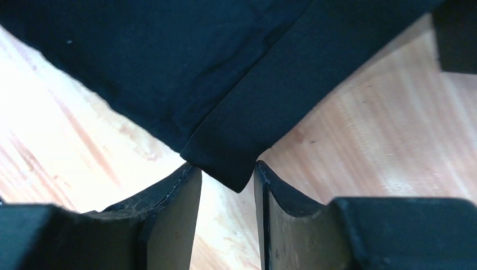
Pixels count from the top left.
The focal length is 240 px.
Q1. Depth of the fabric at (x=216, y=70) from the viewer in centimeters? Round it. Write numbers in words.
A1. fourteen centimetres

